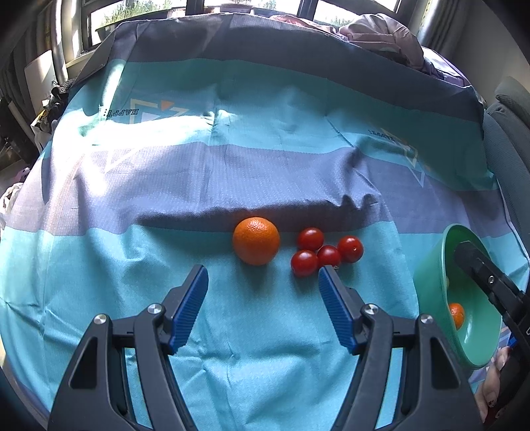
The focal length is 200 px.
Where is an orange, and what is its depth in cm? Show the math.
Pixel: (256, 238)
Opposite edges: (256, 217), (256, 265)
Size in pixels = 265 - 217 = 48 px
True size ≈ 4.4 cm
Distance = focal length × true size / size in pixels = 200 × 4.4 / 48 = 18.3 cm
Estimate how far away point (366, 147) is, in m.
0.344
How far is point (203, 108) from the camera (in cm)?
33.3
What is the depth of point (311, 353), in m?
0.156
